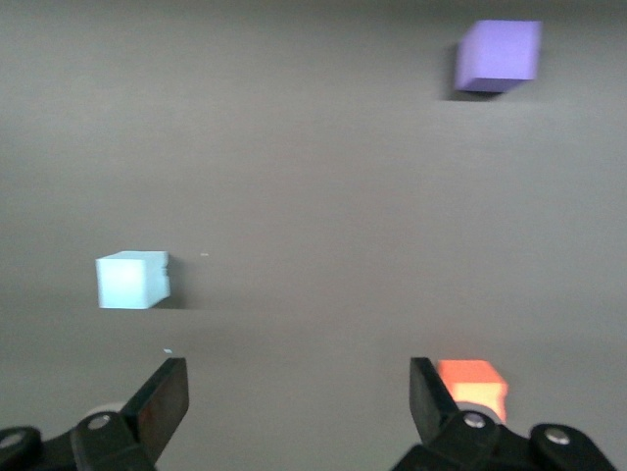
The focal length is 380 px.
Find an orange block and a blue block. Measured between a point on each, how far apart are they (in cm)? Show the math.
Orange block: at (475, 386), depth ≈ 46.3 cm
Blue block: at (132, 280), depth ≈ 45.7 cm
Gap in the image plane ≈ 43.8 cm
Depth gap = 46.3 − 45.7 = 0.6 cm
Straight-line distance = √(gap in the image plane² + depth gap²) = √(43.8² + 0.6²) = 43.8 cm
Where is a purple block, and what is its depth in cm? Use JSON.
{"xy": [499, 55], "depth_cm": 40.7}
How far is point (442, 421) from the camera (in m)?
0.112
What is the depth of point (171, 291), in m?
0.518
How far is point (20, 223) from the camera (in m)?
0.512
